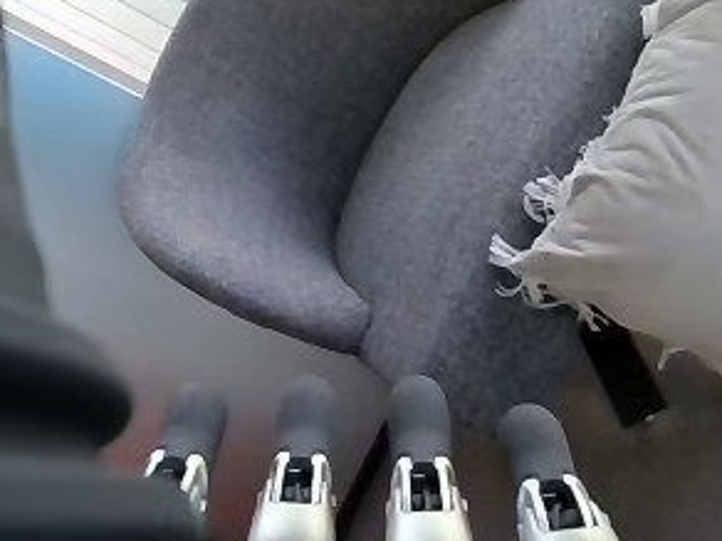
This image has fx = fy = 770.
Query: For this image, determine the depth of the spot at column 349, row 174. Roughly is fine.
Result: 1.33 m
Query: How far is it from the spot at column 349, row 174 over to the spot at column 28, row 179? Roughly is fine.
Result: 0.56 m
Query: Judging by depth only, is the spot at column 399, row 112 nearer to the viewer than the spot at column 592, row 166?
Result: no
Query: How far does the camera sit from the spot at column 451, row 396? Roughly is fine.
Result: 0.82 m
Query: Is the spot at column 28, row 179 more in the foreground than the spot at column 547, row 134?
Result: no
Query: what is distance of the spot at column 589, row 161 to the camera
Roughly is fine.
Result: 0.76 m
